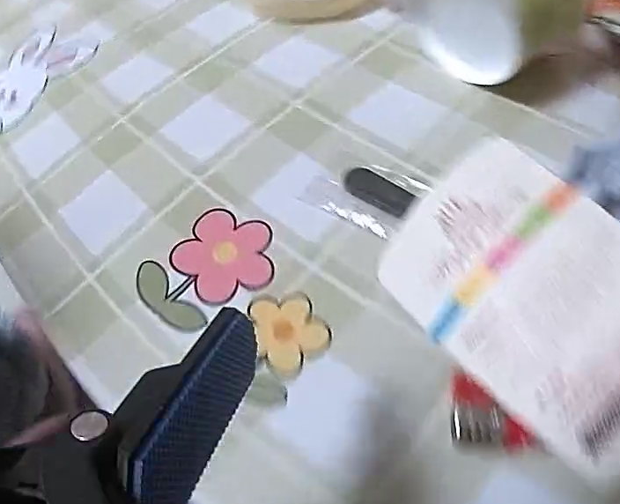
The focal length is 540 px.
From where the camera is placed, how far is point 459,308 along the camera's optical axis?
0.535 ft

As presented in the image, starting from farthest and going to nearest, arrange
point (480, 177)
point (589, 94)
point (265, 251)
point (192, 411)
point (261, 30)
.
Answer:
point (261, 30)
point (589, 94)
point (265, 251)
point (480, 177)
point (192, 411)

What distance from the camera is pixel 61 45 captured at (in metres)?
0.301

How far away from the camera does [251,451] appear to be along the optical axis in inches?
6.32

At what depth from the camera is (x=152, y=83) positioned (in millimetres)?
266

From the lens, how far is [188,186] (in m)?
0.224

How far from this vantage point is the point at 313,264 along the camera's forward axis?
0.643 ft

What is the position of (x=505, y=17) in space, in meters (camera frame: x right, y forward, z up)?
(0.076, 0.192, 0.094)

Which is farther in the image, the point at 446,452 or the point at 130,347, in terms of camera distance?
the point at 130,347

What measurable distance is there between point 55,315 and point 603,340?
0.191 meters

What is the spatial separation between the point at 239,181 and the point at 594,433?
16.1 centimetres

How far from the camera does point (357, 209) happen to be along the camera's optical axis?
20.7 cm

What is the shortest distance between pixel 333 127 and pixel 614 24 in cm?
17.0

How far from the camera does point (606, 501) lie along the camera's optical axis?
5.28 inches

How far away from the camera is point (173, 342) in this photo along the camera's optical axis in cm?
18.4

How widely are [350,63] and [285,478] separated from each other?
195 millimetres

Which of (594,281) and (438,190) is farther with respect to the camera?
(438,190)

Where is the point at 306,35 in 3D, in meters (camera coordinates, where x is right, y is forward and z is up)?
(-0.006, 0.278, 0.115)

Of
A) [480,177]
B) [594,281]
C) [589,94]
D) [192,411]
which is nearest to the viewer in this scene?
[192,411]

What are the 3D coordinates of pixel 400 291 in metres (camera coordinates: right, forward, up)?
(0.030, 0.182, -0.013)

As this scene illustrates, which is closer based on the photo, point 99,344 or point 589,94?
point 99,344

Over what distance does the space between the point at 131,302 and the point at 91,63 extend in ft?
0.540

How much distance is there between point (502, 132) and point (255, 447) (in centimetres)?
16.4
